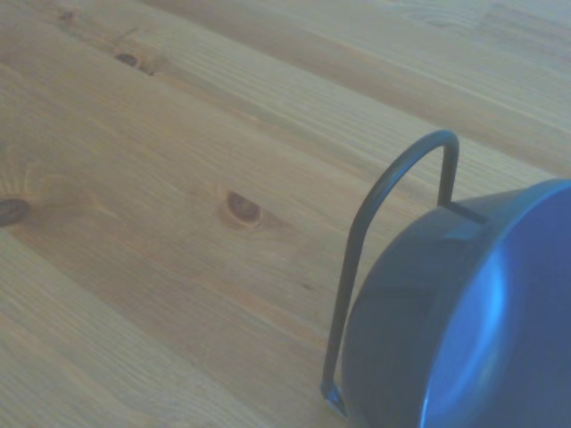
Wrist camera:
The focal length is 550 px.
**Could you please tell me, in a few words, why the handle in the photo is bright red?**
It's dark grey, not red.

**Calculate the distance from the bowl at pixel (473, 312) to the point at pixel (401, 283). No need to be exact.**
Around 3 in, point to point.

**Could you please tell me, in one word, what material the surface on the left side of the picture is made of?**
Wood

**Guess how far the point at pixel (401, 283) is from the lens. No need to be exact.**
About 6 in from the camera.

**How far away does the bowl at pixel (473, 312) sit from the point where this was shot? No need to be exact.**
Looks like 9 in.

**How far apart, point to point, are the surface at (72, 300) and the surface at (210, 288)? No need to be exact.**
About 3 in.

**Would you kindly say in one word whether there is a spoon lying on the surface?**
No

